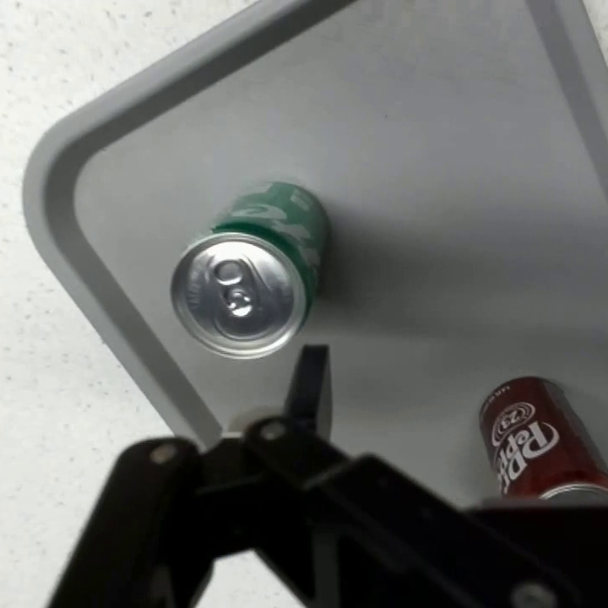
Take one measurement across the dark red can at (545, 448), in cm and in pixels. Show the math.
True size ≈ 5.4 cm
Endpoints: (496, 477), (583, 426)
Size in pixels = √((583 − 496)² + (477 − 426)²) = 101 px
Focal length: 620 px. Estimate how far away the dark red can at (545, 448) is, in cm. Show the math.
Depth = focal length × true size ÷ size in pixels = 620 × 5.4 ÷ 101 = 33.1 cm
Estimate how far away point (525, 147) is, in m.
0.328
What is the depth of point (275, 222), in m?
0.258
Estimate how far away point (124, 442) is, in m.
0.394
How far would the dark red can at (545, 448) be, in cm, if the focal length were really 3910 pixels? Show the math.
Depth = focal length × true size ÷ size in pixels = 3910 × 5.4 ÷ 101 = 209.0 cm
